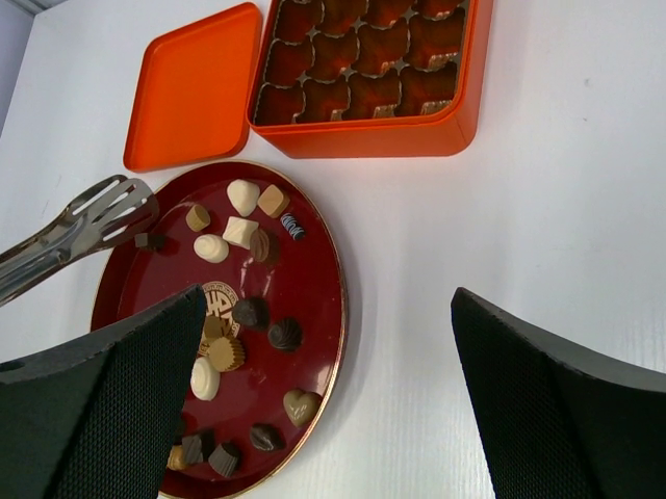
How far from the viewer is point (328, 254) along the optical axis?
0.34 m

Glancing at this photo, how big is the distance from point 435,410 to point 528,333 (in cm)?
20.4

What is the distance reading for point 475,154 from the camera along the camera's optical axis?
30.9cm

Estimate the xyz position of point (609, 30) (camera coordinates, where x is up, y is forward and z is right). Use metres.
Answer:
(0.154, 0.285, 0.194)

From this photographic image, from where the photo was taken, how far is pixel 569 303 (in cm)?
25.9

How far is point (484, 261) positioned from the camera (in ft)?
0.95

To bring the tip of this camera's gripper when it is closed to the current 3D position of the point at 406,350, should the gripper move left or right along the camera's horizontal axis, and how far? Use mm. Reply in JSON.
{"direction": "right", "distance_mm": 56}

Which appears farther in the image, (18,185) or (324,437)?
(18,185)

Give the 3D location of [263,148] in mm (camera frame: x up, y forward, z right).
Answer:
(101, 409, -71)

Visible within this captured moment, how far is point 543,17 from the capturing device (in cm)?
30.8

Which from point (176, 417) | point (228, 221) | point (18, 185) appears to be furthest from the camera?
point (18, 185)

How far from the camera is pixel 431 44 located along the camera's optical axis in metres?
0.32

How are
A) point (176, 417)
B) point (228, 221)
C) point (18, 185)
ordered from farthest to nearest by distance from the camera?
point (18, 185) → point (228, 221) → point (176, 417)

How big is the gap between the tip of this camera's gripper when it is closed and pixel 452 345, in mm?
169

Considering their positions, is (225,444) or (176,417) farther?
(225,444)

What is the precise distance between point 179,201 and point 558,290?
0.37m

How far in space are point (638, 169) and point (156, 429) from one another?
0.30 meters

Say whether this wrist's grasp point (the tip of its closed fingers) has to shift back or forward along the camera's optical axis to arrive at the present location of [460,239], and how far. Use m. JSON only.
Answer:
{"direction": "forward", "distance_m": 0.151}

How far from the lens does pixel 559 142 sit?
28.3 cm

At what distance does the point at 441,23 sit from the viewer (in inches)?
11.93

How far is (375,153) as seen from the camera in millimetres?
337

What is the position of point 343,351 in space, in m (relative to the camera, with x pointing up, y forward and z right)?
(-0.078, 0.308, 0.007)

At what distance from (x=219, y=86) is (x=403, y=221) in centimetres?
28.1

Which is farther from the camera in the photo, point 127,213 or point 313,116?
point 313,116

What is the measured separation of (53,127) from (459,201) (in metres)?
0.63

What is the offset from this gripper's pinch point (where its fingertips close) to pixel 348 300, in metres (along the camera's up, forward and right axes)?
(-0.024, 0.180, 0.014)

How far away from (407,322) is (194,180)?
0.861ft
